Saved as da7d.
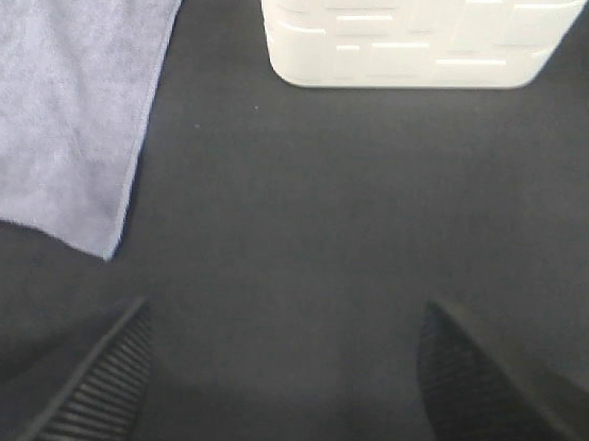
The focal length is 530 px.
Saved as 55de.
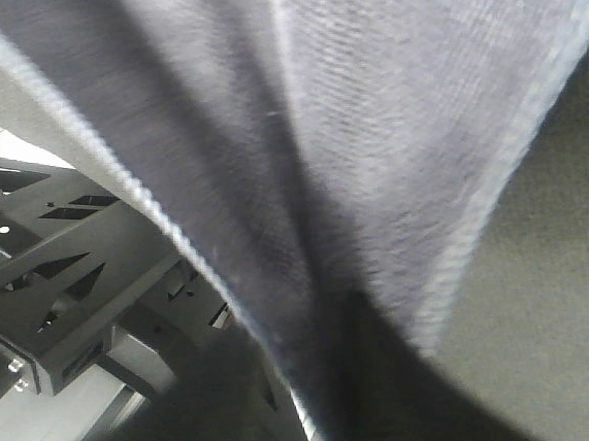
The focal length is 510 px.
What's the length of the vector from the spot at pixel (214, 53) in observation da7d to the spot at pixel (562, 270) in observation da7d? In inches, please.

roughly 12.1 inches

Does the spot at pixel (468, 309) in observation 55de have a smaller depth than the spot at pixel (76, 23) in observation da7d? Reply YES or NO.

YES

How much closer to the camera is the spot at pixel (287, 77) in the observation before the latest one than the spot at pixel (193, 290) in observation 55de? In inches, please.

2.8 inches

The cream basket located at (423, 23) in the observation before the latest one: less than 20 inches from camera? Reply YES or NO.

YES

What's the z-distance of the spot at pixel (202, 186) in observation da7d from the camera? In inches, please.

roughly 14.9 inches

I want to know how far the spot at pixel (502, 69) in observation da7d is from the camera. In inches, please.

roughly 15.6 inches

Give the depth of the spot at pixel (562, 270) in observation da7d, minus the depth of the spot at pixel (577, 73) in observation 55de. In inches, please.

9.3 inches

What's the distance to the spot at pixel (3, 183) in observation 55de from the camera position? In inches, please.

roughly 19.1 inches

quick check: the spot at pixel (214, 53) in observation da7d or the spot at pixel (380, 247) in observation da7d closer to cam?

the spot at pixel (380, 247) in observation da7d

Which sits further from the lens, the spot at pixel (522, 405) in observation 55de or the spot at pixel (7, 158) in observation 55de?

the spot at pixel (7, 158) in observation 55de

